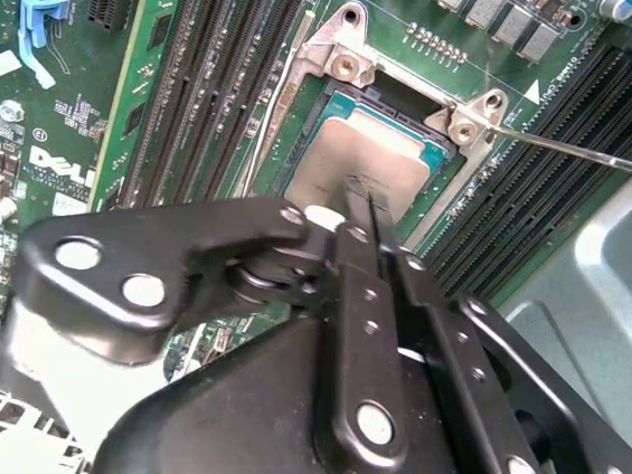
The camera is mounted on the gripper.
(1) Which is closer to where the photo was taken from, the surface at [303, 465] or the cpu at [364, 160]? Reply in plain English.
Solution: From the camera's viewpoint, the closer of the surface at [303, 465] and the cpu at [364, 160] is the surface at [303, 465].
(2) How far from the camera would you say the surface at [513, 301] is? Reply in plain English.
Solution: The depth at the surface at [513, 301] is 19.5 centimeters.
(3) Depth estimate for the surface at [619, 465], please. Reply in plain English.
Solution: Relative to the camera, the surface at [619, 465] sits at a depth of 8.5 centimeters.
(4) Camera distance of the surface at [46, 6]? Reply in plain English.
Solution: The surface at [46, 6] appears at a camera distance of 12.9 centimeters.
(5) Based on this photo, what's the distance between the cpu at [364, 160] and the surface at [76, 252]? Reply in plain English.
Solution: The 3D distance between the cpu at [364, 160] and the surface at [76, 252] comes to 10.6 centimeters.
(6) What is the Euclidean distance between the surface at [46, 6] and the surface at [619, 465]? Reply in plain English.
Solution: Measured point to point, the surface at [46, 6] and the surface at [619, 465] are 18.4 centimeters apart.
